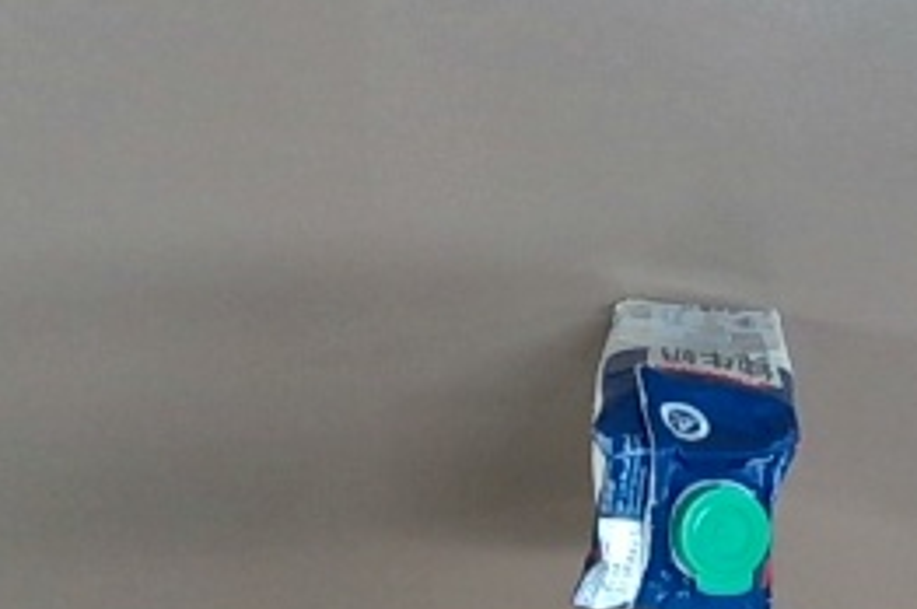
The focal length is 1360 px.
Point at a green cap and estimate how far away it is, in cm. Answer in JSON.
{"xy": [726, 530], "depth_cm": 44.3}
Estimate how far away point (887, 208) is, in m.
0.612
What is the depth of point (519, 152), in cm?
62.1
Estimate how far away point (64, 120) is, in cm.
63.5
